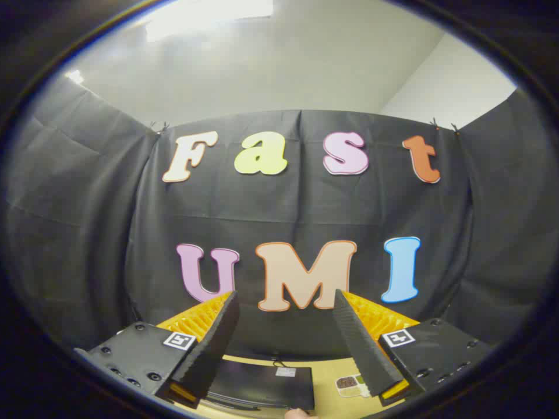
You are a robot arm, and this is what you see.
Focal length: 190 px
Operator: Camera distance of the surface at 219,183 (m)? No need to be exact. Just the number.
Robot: 0.80
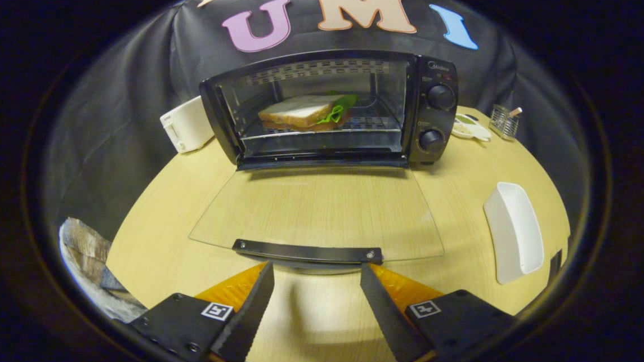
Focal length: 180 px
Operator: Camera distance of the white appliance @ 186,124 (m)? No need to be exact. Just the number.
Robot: 0.39
